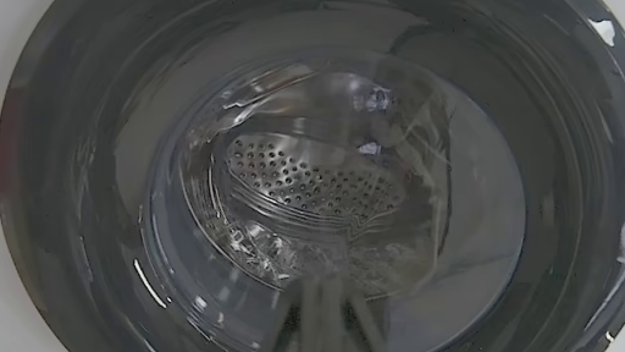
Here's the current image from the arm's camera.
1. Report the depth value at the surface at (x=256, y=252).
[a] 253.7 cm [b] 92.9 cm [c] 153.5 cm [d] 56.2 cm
d
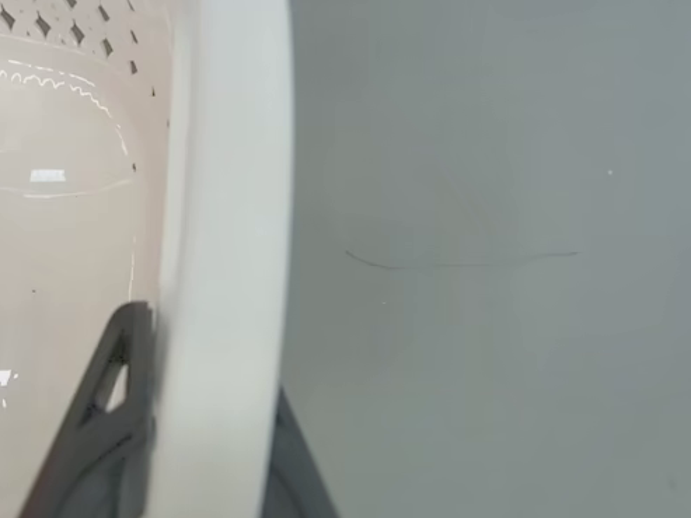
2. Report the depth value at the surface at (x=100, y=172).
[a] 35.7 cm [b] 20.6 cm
b
